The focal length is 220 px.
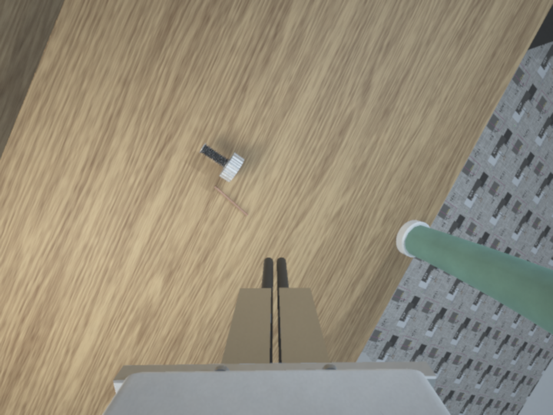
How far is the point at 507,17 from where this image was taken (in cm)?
50.0

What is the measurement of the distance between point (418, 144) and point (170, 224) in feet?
1.797

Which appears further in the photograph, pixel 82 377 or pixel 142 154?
pixel 82 377

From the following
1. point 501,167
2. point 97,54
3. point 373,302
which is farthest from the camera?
point 501,167

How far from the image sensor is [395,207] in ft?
1.715

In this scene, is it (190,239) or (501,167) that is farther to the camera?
(501,167)

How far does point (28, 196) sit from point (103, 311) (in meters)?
0.219

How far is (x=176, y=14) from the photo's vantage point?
0.335m

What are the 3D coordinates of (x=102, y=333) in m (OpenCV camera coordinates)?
(-0.313, 0.226, 0.399)

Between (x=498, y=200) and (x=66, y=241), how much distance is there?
2709mm

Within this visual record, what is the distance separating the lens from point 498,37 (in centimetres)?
50.4

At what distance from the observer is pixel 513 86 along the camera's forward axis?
5.505 ft

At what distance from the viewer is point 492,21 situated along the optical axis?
49.1cm

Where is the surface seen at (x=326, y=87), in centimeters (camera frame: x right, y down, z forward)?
(9.5, -22.7, 42.0)

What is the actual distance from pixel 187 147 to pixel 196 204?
0.324ft

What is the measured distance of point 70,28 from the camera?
0.306m

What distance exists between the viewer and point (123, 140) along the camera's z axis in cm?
34.9

